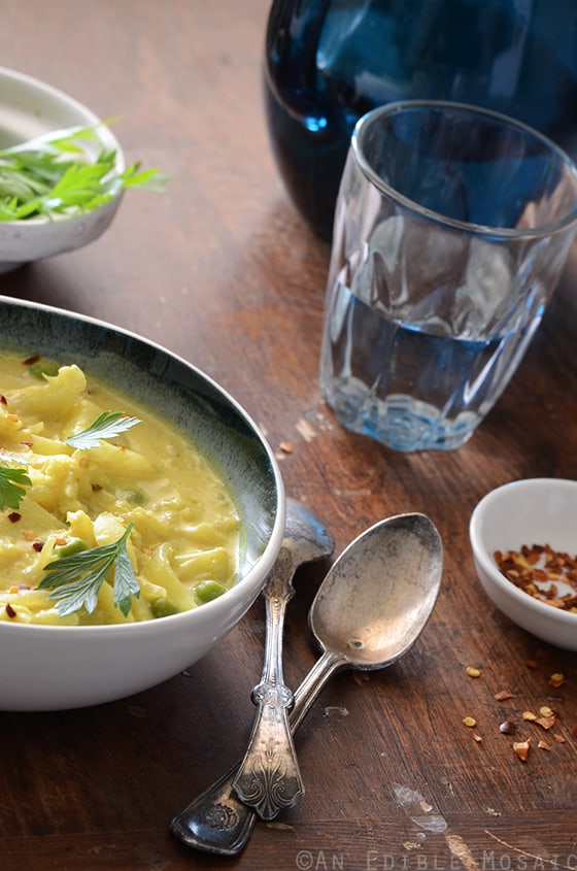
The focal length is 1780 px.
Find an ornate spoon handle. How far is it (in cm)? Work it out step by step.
Location: (274, 702)
Endpoints: (266, 817), (284, 549)
Size in the image = √((284 − 266)² + (817 − 549)²) = 269 px
Physical size ≈ 9.0 cm
Depth = focal length × physical size ÷ size in the image = 1780 × 9.0 ÷ 269 = 59.6 cm
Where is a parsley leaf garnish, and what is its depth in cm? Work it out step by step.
Location: (91, 577)
Endpoints: (39, 588), (131, 565)
Size in the image = √((131 − 39)² + (588 − 565)²) = 95 px
Physical size ≈ 3.0 cm
Depth = focal length × physical size ÷ size in the image = 1780 × 3.0 ÷ 95 = 56.2 cm
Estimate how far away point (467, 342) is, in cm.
75.4
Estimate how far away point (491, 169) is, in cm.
81.9
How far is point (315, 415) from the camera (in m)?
0.786
